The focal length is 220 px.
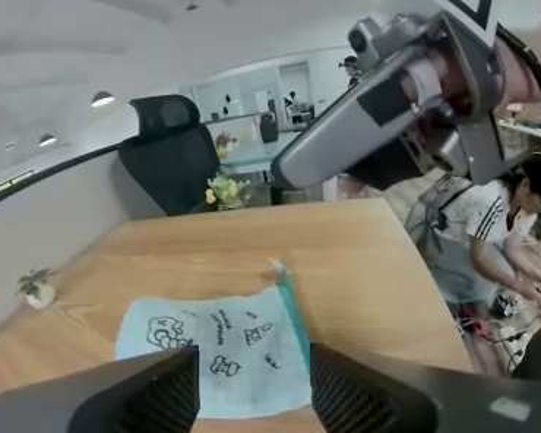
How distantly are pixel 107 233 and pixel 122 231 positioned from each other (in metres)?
0.08

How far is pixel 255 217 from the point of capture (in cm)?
50.5

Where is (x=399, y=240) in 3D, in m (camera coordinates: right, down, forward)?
(0.209, 0.035, 0.329)

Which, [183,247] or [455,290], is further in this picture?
[455,290]

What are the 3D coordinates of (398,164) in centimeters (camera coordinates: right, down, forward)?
(10.4, -4.4, 16.8)

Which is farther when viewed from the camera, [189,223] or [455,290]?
[455,290]

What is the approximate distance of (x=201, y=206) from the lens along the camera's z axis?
2.953 feet

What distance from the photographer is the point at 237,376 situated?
0.16m

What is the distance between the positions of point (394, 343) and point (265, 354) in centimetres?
12.8

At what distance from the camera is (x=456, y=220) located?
85.5 cm

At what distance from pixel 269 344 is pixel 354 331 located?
0.297 feet

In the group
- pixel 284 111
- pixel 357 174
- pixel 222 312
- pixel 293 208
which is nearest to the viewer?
pixel 357 174

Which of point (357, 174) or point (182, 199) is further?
point (182, 199)

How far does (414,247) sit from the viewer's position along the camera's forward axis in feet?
1.00

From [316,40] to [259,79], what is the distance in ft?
5.30

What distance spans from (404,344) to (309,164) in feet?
0.64

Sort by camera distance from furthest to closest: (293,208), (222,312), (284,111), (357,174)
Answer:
(284,111) > (293,208) > (222,312) > (357,174)

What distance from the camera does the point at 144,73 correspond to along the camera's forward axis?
451.2 cm

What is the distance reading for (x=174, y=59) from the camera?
4407 mm

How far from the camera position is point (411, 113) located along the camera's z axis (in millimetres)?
103

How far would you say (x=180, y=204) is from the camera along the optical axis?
2.663 ft

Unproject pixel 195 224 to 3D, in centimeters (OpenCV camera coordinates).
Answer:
(-18.8, 1.8, 53.2)

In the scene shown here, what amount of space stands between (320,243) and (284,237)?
0.231ft
